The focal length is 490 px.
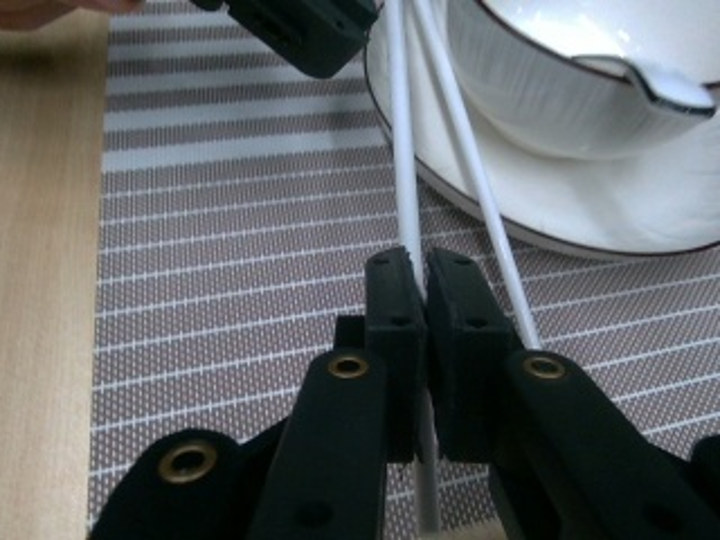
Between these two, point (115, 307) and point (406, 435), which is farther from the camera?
point (115, 307)

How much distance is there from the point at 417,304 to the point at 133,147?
0.547 feet

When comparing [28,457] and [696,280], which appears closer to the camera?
[28,457]

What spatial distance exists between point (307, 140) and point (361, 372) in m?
0.161

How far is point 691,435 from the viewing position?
0.540 ft

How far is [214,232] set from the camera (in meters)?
0.187

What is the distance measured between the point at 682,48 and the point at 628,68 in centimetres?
7.9

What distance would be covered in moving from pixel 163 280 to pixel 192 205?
0.033 metres

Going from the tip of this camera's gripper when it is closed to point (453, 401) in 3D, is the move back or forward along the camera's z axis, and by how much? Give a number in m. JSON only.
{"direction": "back", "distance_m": 0.033}

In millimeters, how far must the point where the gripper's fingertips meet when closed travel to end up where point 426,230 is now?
89

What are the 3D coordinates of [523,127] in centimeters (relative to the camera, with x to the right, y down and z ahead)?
(6.0, -5.3, 17.8)

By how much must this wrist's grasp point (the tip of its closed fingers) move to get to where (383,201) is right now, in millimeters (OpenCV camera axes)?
(-1, -35, 90)

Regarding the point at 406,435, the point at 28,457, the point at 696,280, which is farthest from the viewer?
the point at 696,280

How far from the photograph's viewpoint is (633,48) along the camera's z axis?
207 mm

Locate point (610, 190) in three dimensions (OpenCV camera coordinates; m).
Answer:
(0.108, -0.035, 0.208)

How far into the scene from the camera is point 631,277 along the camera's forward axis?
0.195m

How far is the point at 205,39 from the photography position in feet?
0.792

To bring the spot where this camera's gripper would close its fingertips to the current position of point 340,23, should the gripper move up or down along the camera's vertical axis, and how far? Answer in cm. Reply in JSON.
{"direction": "up", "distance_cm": 8.3}

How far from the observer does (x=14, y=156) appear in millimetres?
196

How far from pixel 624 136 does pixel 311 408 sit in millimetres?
150

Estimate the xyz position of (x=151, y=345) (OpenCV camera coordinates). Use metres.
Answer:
(-0.069, 0.025, 0.163)

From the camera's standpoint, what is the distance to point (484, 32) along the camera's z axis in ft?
0.521

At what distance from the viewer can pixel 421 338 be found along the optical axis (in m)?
0.079

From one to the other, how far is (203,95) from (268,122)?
0.110ft

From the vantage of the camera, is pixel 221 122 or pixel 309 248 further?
pixel 221 122

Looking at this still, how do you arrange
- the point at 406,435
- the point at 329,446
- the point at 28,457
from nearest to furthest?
1. the point at 329,446
2. the point at 406,435
3. the point at 28,457

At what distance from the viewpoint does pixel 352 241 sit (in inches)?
7.50
